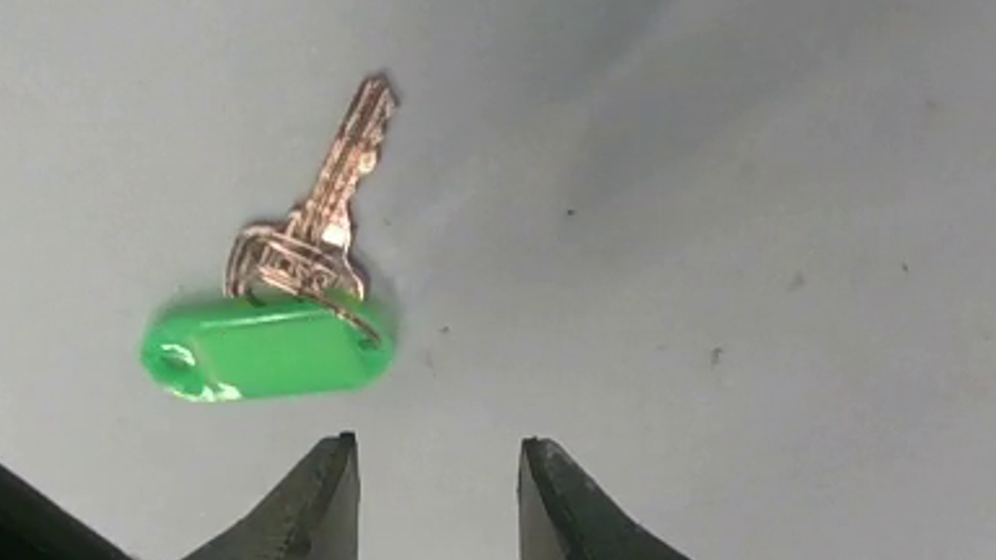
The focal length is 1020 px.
Prompt: Which of the green key located at [221, 348] or the metal key located at [296, 257] leaves more empty space between itself and the top of the image?
(A) the green key
(B) the metal key
Response: (A) the green key

Prompt: Suppose the right side of the image were blacked out. Would the metal key located at [296, 257] be hidden?
(A) no
(B) yes
Response: (A) no

